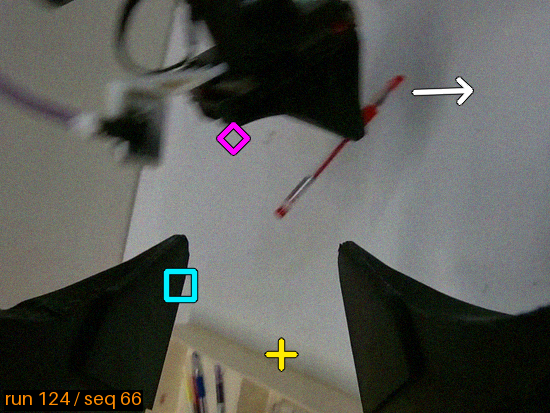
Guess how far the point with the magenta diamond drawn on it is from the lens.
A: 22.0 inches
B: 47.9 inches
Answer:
A
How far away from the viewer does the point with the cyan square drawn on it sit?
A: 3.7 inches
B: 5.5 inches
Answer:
B
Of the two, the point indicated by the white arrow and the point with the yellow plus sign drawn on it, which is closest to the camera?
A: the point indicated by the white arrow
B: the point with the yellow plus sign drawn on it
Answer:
A
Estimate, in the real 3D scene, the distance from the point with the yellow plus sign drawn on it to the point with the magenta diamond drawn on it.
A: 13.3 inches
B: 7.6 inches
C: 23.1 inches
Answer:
A
